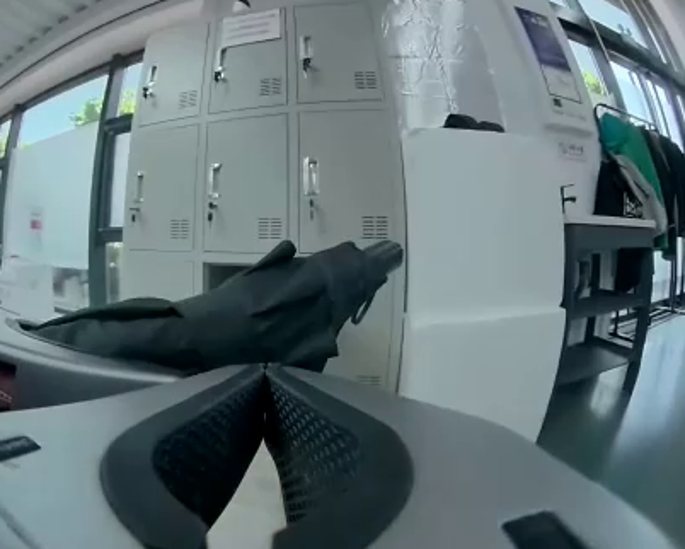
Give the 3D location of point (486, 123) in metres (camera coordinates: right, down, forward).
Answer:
(0.471, -0.437, 0.712)

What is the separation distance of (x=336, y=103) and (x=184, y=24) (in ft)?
2.330

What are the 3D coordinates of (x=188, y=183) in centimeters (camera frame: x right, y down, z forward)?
(-46.0, -27.3, 65.2)

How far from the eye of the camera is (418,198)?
2.226 ft

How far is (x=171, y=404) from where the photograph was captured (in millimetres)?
68

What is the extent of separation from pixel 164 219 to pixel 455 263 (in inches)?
33.72

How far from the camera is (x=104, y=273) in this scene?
1.321 metres

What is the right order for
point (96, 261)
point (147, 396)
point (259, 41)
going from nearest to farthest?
point (147, 396) < point (259, 41) < point (96, 261)

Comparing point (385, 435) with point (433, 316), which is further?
point (433, 316)

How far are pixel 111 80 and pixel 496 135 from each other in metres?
2.469

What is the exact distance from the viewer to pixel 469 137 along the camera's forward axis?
64.7 centimetres

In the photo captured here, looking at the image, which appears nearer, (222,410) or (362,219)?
(222,410)

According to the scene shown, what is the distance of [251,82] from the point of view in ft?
2.067

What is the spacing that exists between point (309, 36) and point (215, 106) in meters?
0.392

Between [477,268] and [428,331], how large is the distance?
21.3 centimetres

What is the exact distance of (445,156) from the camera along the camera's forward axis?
65.3 centimetres

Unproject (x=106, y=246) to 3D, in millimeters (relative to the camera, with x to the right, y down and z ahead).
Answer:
(-1615, -144, 1302)

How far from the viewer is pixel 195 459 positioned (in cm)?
6.5

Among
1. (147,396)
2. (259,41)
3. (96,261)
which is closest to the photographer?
(147,396)

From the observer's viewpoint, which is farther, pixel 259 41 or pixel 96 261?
pixel 96 261

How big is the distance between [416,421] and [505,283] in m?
0.754

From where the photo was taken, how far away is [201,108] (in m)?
0.626

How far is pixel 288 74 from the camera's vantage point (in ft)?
2.091
